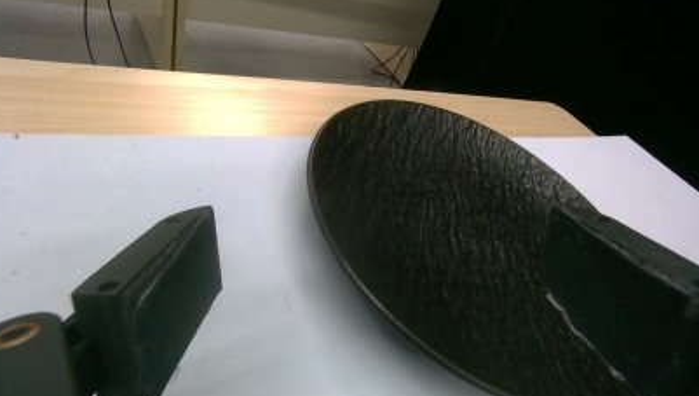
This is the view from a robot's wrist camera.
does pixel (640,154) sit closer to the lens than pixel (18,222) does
no
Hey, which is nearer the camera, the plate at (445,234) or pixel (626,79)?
plate at (445,234)
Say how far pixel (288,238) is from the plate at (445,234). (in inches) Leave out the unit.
3.5
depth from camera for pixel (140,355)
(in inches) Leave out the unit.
2.4
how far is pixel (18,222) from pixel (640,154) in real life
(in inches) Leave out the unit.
23.0
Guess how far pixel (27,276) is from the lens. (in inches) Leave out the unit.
5.0
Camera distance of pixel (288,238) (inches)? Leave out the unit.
7.0
